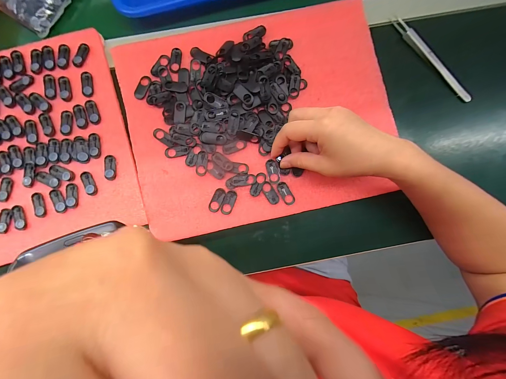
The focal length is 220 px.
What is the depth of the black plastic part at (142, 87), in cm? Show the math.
Opposite edges: (148, 76), (137, 99)
Real size across the view ≈ 3.3 cm
Size in pixels = sqrt((148 - 137)^2 + (99 - 76)^2) = 25 px
Depth = focal length * real size / size in pixels = 220 * 3.3 / 25 = 29.0 cm
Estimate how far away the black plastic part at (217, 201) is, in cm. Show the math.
Opposite edges: (222, 188), (212, 212)
Real size across the view ≈ 3.3 cm
Size in pixels = sqrt((222 - 212)^2 + (212 - 188)^2) = 26 px
Depth = focal length * real size / size in pixels = 220 * 3.3 / 26 = 27.9 cm
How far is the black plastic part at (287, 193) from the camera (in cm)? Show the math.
Opposite edges: (279, 182), (292, 204)
Real size across the view ≈ 3.2 cm
Size in pixels = sqrt((292 - 279)^2 + (204 - 182)^2) = 26 px
Depth = focal length * real size / size in pixels = 220 * 3.2 / 26 = 27.1 cm
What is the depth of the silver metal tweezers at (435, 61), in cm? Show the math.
Opposite edges: (393, 18), (471, 100)
Real size across the view ≈ 15.5 cm
Size in pixels = sqrt((471 - 393)^2 + (100 - 18)^2) = 113 px
Depth = focal length * real size / size in pixels = 220 * 15.5 / 113 = 30.2 cm
